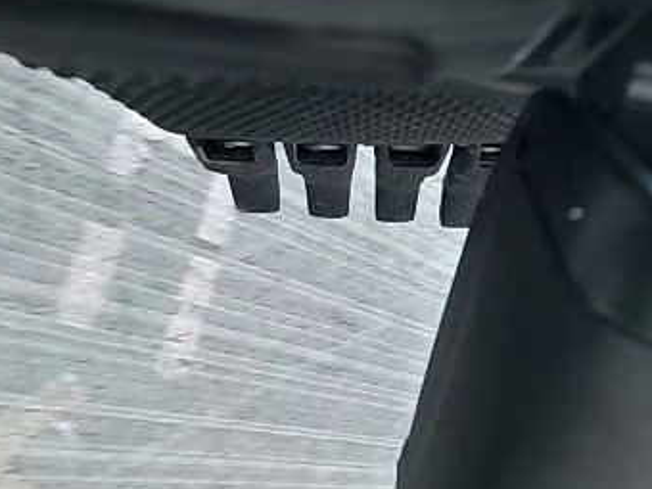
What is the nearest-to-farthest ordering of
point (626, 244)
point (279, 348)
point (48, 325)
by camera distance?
1. point (626, 244)
2. point (48, 325)
3. point (279, 348)

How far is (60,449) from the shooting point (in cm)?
58.4

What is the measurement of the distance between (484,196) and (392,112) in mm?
19

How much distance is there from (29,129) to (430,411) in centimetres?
59.5

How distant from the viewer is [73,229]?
23.58 inches

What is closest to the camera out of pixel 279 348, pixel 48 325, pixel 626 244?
pixel 626 244

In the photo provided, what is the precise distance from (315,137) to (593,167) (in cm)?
4.6

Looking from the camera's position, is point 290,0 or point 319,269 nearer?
point 290,0

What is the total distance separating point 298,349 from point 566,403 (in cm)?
73.3

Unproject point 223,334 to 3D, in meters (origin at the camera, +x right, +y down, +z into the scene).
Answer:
(-0.124, 0.109, 0.698)

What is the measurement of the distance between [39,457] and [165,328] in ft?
0.582

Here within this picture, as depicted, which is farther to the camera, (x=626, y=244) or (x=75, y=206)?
(x=75, y=206)

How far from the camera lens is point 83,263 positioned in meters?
0.604

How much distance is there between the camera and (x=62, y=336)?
590 mm

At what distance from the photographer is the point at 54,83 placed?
580mm

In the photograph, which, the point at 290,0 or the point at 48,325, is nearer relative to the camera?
the point at 290,0

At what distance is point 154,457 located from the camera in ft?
2.110

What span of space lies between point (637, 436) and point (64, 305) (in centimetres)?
62.0

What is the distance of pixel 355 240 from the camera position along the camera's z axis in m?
0.829

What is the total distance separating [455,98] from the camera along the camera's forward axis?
6.4 cm

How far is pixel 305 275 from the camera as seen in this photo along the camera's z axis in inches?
30.48

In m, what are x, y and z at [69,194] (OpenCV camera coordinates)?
(-0.252, -0.048, 0.597)

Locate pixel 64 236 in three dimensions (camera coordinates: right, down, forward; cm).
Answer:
(-25.8, -0.6, 59.4)
